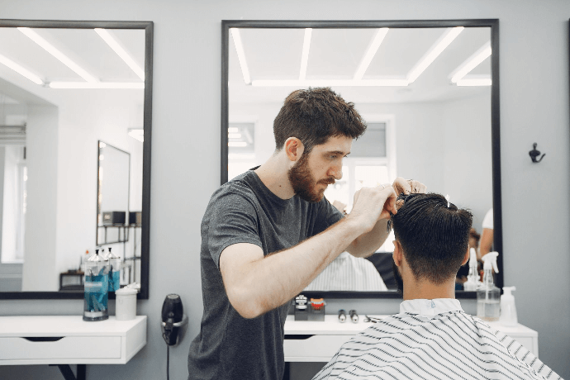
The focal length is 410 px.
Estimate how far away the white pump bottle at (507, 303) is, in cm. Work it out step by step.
Edges: (508, 286), (508, 325)
Physical size: about 19.6 cm
Size in the image = 325 - 286 = 39 px
Distance = focal length * physical size / size in the image = 410 * 19.6 / 39 = 206.1 cm
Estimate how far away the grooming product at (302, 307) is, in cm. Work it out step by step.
Edges: (301, 294), (301, 320)
Physical size: about 13.3 cm
Size in the image = 320 - 294 = 26 px
Distance = focal length * physical size / size in the image = 410 * 13.3 / 26 = 209.7 cm
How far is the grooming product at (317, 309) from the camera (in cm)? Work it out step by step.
Edges: (316, 298), (316, 321)
Physical size: about 11.5 cm
Size in the image = 321 - 298 = 23 px
Distance = focal length * physical size / size in the image = 410 * 11.5 / 23 = 205.0 cm
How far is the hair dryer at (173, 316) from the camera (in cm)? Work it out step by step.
Edges: (173, 293), (173, 345)
Physical size: about 26.2 cm
Size in the image = 345 - 293 = 52 px
Distance = focal length * physical size / size in the image = 410 * 26.2 / 52 = 206.6 cm
